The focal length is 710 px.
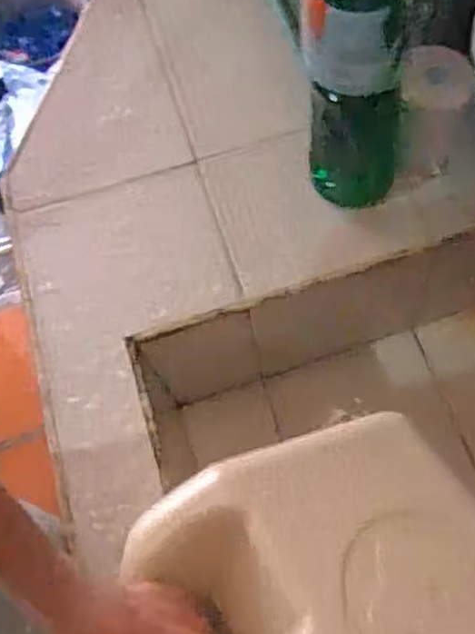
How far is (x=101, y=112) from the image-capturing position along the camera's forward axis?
2.708 ft

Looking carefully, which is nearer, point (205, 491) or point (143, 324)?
point (205, 491)

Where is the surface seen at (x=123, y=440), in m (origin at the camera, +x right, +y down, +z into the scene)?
(-0.103, 0.112, 0.659)

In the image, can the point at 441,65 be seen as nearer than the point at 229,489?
No

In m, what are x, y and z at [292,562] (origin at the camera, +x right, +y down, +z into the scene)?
(0.036, 0.158, 0.455)

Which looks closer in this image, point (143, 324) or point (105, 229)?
point (143, 324)

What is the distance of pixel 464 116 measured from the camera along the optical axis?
67.7cm

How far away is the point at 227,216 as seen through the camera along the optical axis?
2.464 feet

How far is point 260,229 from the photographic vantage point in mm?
743

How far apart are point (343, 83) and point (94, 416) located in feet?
1.215

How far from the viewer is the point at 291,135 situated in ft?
2.613

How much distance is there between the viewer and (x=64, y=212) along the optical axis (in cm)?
77.9

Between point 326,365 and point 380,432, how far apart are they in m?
0.347

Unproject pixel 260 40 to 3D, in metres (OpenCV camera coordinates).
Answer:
(0.027, -0.325, 0.831)

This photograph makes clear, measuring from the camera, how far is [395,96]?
57.0 cm

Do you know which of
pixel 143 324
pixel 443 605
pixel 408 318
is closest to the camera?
pixel 443 605

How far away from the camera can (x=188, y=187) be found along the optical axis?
765 millimetres

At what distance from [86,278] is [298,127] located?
287mm

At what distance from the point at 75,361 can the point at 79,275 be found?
0.098m

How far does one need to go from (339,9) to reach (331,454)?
0.329 metres

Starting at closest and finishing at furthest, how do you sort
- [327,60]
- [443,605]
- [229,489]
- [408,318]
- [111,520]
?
1. [443,605]
2. [229,489]
3. [327,60]
4. [111,520]
5. [408,318]

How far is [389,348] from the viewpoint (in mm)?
878

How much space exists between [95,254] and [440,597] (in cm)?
48.0
